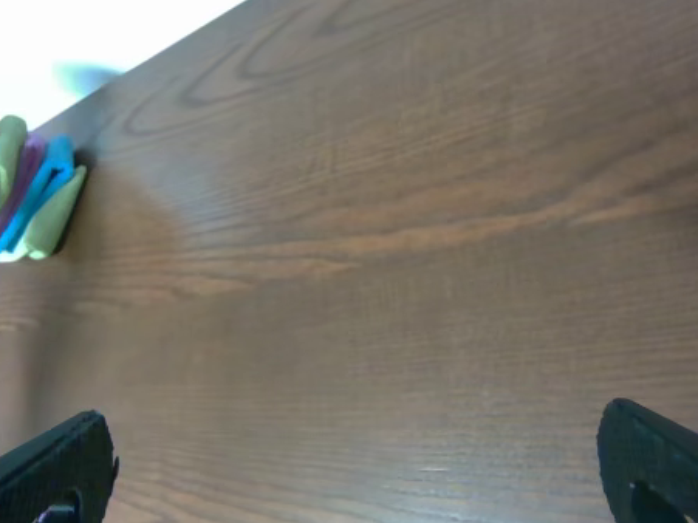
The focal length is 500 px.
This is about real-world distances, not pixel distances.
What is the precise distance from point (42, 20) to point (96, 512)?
0.74 m

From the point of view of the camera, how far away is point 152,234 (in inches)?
20.40

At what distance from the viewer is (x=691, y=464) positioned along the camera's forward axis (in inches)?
2.76

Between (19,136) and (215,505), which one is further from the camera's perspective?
(19,136)

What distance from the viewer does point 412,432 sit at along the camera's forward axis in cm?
29.7

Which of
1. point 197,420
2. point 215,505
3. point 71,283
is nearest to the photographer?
point 215,505

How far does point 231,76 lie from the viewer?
0.53 metres

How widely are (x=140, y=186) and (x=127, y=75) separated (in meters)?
0.21

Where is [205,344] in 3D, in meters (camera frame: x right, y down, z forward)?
(-0.121, 0.070, 0.422)

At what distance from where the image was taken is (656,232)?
25.8cm

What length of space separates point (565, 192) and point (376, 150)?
0.14 m

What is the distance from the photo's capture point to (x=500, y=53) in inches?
13.69

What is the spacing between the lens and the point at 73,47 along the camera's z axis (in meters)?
0.67

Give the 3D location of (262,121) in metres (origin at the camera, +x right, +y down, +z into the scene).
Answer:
(-0.082, -0.133, 0.474)

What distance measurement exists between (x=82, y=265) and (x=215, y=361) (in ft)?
0.90

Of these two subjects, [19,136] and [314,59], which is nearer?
[314,59]

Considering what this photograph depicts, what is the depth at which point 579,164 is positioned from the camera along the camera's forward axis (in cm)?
29.2

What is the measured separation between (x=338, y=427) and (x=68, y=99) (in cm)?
71.6

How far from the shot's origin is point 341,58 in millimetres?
440

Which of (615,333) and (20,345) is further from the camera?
(20,345)

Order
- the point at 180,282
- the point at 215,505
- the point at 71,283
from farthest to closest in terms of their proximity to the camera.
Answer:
the point at 71,283 → the point at 180,282 → the point at 215,505

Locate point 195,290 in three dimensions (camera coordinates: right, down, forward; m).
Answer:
(-0.138, 0.026, 0.451)

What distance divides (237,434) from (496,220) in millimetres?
240
